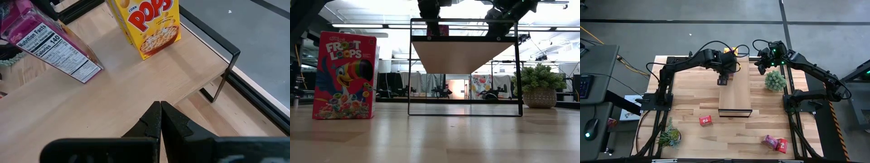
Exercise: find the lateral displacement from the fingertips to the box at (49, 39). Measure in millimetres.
121 to the left
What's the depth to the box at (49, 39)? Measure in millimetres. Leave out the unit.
165
